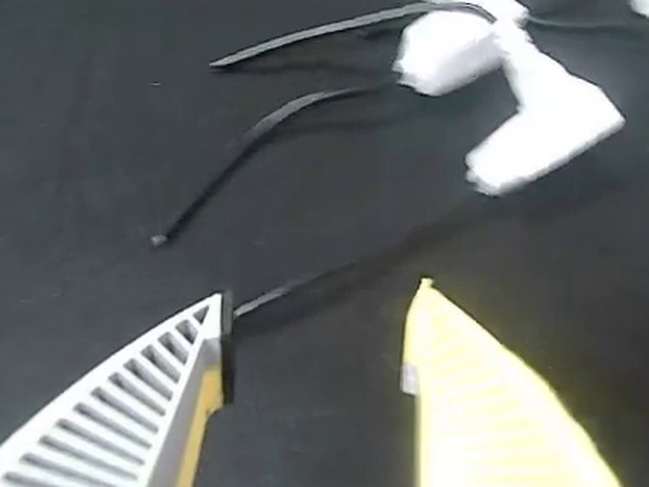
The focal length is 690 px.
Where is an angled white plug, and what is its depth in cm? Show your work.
Position in the image: (563, 116)
Opposite edges: (476, 186), (564, 70)
Size in the image = sqrt((564 - 476)**2 + (186 - 70)**2) = 146 px
Physical size ~ 5.7 cm
Depth = focal length * physical size / size in the image = 690 * 5.7 / 146 = 26.9 cm
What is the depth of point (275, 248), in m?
0.250
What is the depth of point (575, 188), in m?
0.264
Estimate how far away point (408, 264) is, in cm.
24.7
